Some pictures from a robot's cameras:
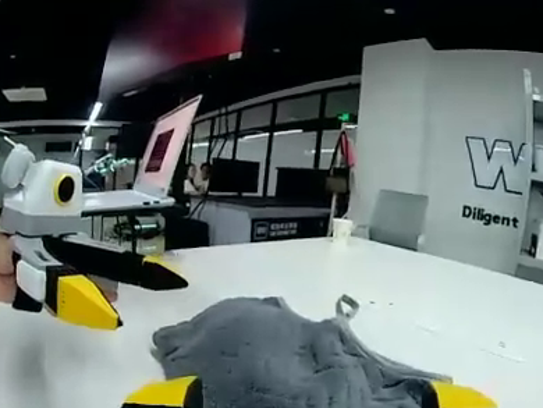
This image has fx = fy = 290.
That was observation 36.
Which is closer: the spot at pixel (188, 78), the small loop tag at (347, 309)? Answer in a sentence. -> Measured from the camera, the closer of the spot at pixel (188, 78) and the small loop tag at (347, 309) is the small loop tag at (347, 309).
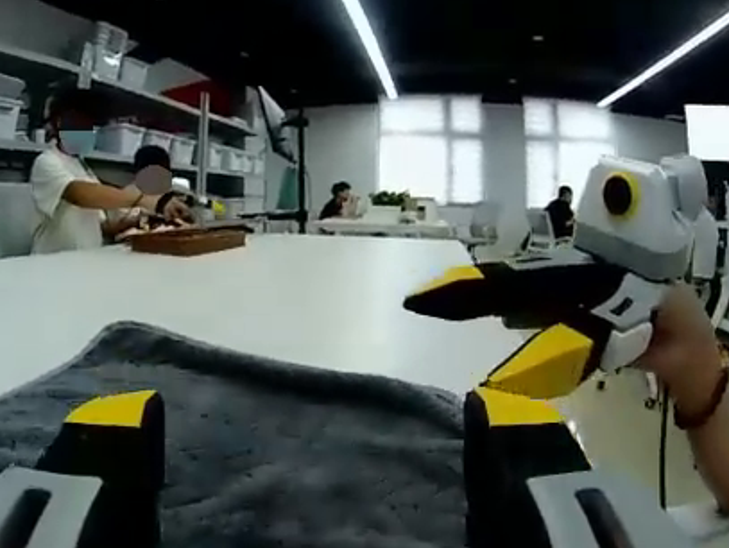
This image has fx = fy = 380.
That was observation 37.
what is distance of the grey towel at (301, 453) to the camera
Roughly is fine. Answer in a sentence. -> The estimated depth of the grey towel at (301, 453) from the camera is 21 cm.
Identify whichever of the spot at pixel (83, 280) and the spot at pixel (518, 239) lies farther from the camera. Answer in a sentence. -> Out of the spot at pixel (83, 280) and the spot at pixel (518, 239), the one further from the camera is the spot at pixel (518, 239).
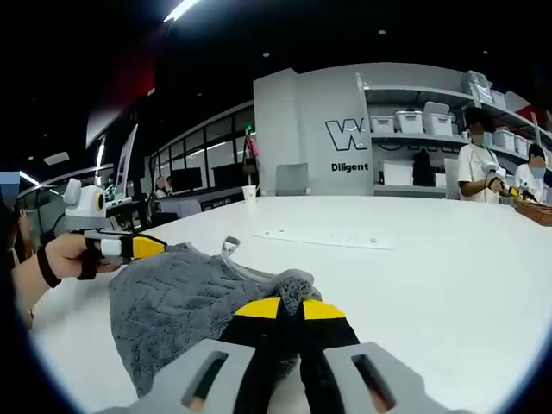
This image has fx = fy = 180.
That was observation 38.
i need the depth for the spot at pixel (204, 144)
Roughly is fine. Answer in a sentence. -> Relative to the camera, the spot at pixel (204, 144) sits at a depth of 398 cm.
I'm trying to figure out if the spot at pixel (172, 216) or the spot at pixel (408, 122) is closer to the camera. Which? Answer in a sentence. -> Comparing how far the spot at pixel (172, 216) and the spot at pixel (408, 122) are from the camera, the nearer is the spot at pixel (408, 122).
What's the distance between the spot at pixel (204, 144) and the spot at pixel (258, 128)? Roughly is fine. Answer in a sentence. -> The segment joining the spot at pixel (204, 144) and the spot at pixel (258, 128) has a length of 215 cm.
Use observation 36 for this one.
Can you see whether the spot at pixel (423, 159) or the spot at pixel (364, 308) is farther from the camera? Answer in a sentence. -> Given the spot at pixel (423, 159) and the spot at pixel (364, 308), the farther one from the lens is the spot at pixel (423, 159).
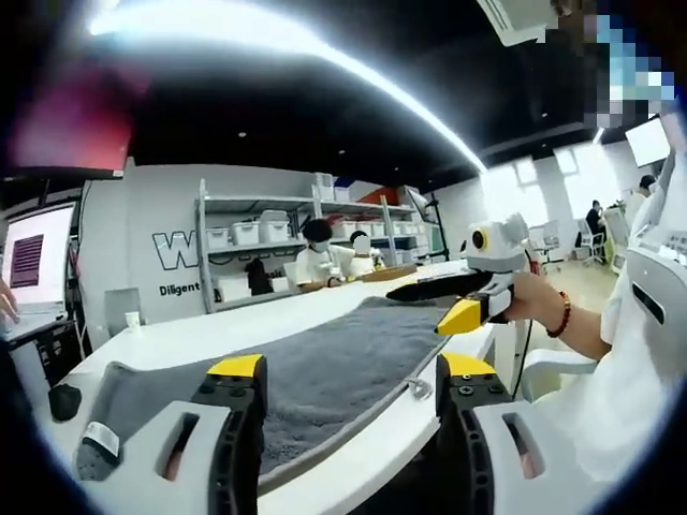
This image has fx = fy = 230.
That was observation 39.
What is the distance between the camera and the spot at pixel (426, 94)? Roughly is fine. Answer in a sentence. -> Relative to the camera, the spot at pixel (426, 94) sits at a depth of 234 cm.
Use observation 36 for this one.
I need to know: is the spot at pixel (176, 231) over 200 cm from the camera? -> yes
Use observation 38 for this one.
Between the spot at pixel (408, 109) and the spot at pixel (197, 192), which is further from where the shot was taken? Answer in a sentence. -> Of the spot at pixel (197, 192) and the spot at pixel (408, 109), the more remote from the camera is the spot at pixel (197, 192).
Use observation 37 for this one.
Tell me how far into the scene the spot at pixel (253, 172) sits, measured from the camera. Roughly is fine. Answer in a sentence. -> Measured from the camera, the spot at pixel (253, 172) is 429 cm away.
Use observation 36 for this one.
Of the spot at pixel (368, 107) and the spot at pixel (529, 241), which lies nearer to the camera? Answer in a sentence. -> Of the spot at pixel (368, 107) and the spot at pixel (529, 241), the camera is closer to the spot at pixel (529, 241).
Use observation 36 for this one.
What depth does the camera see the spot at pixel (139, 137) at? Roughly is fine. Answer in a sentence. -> The spot at pixel (139, 137) appears at a camera distance of 248 cm.
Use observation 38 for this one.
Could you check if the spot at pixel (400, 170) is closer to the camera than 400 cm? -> yes
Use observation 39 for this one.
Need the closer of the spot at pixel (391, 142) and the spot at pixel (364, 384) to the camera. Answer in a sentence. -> Of the spot at pixel (391, 142) and the spot at pixel (364, 384), the shallower in depth is the spot at pixel (364, 384).
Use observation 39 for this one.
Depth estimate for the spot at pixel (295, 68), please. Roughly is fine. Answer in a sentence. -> The spot at pixel (295, 68) lies at roughly 163 cm from the camera.
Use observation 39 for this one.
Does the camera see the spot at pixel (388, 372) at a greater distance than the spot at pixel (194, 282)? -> no
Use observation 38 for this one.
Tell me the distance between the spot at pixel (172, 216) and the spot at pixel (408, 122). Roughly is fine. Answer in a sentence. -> Going straight from the spot at pixel (172, 216) to the spot at pixel (408, 122) covers 317 cm.
